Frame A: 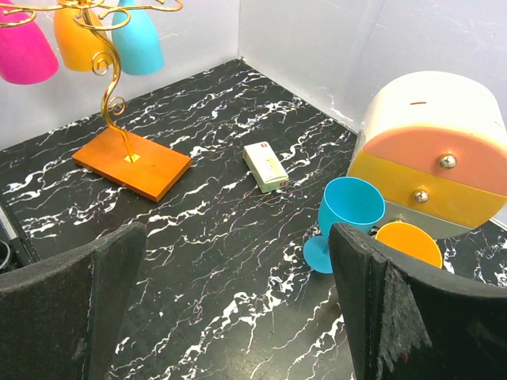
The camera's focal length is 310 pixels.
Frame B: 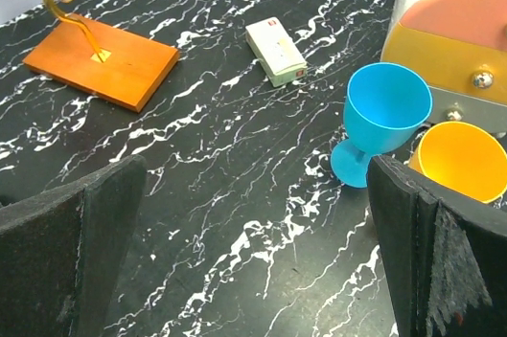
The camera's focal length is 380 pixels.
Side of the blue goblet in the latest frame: right.
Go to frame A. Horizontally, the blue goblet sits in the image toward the right.
